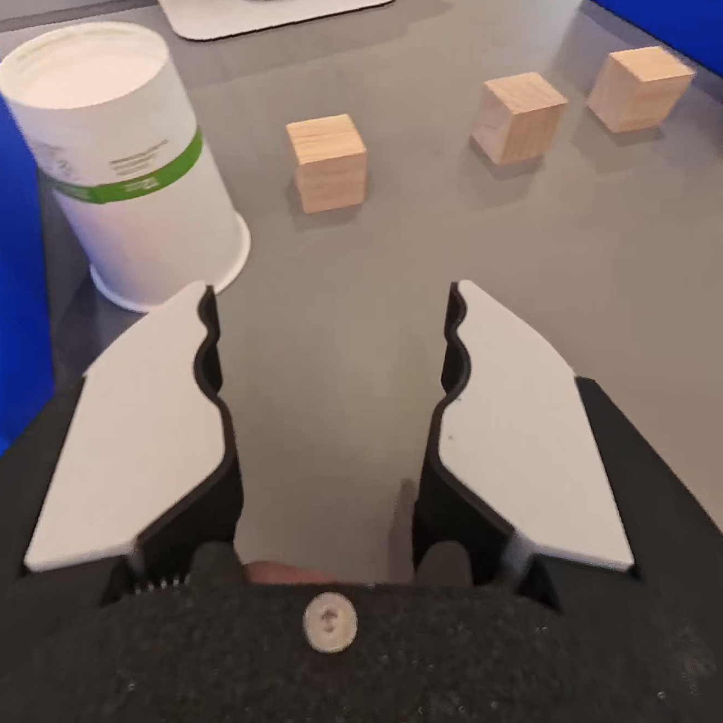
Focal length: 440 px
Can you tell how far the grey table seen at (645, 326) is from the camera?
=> 239 mm
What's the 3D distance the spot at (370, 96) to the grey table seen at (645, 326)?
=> 251 mm
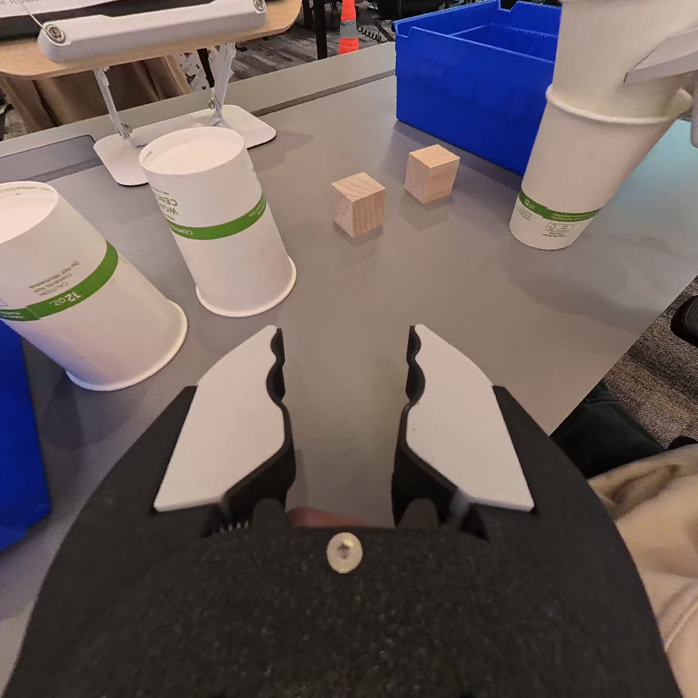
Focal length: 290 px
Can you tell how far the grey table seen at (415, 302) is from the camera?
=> 251 mm
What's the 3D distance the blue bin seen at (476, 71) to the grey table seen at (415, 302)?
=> 292 mm
